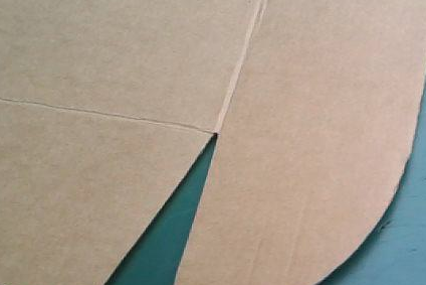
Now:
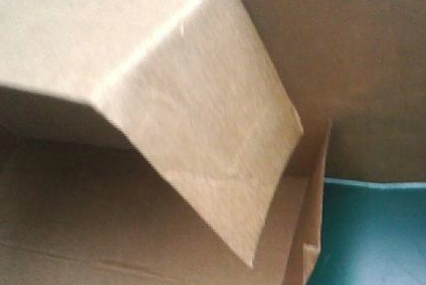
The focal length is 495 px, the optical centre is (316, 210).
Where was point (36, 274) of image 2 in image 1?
out of view
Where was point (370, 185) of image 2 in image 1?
out of view
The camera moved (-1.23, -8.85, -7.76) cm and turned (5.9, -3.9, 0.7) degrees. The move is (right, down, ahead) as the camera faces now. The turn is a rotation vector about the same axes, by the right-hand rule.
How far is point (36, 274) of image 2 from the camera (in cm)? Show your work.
In image 1: out of view, so can't triangulate
Depth: about 39.3 cm
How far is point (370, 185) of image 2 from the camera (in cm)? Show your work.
In image 1: out of view, so can't triangulate
Depth: about 37.5 cm
